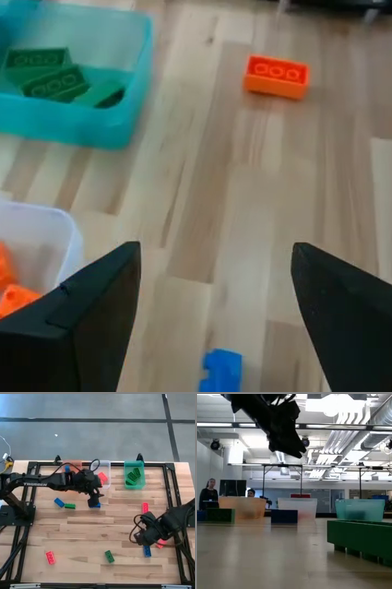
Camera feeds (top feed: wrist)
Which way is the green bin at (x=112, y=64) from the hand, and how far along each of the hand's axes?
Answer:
left 9.9 cm, up 6.1 cm and forward 32.3 cm
